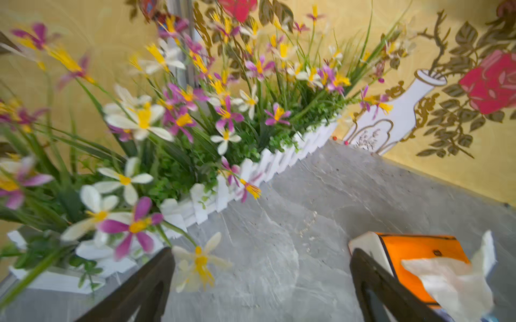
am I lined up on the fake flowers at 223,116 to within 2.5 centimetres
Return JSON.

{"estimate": false}

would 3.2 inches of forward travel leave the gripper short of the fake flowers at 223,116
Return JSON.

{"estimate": true}

